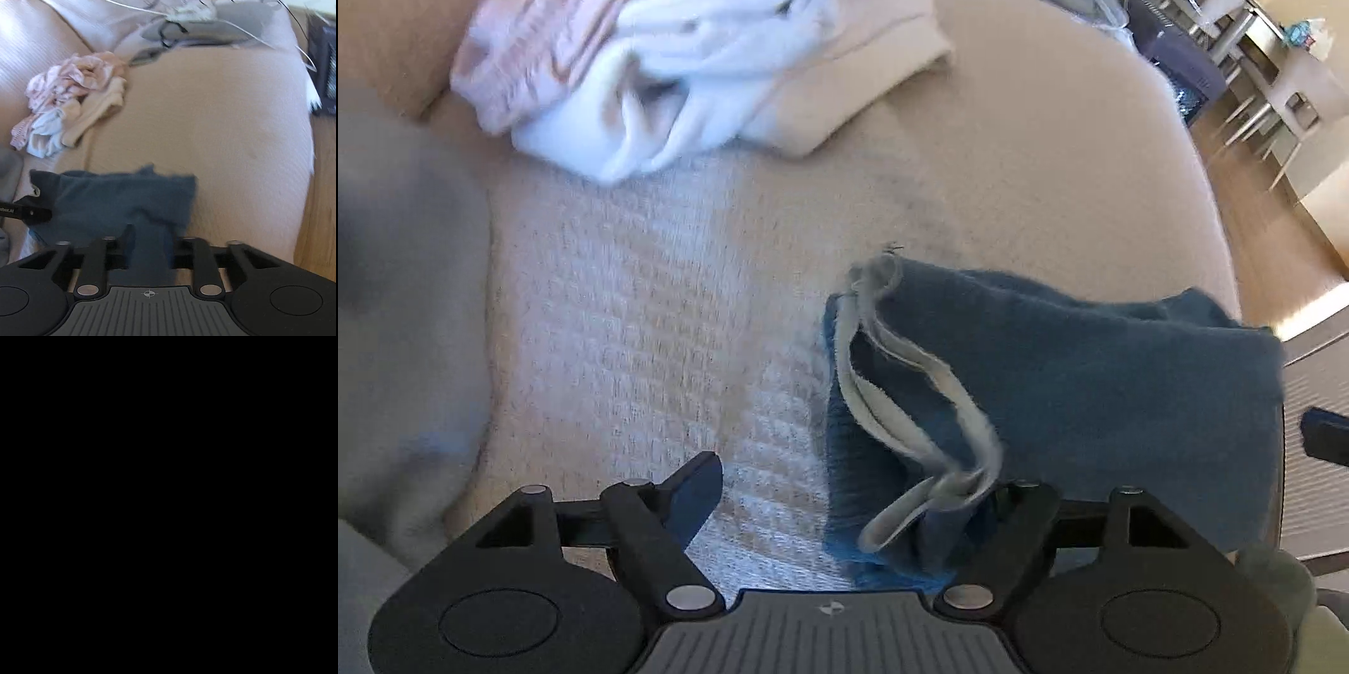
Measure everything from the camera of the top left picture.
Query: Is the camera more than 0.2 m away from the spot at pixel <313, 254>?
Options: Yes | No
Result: Yes
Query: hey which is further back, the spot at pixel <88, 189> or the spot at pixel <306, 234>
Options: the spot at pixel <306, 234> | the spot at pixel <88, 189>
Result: the spot at pixel <306, 234>
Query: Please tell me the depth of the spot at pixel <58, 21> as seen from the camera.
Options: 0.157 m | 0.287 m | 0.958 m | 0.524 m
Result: 0.524 m
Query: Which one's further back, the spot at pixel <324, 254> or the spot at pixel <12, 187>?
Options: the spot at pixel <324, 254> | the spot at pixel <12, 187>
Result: the spot at pixel <324, 254>
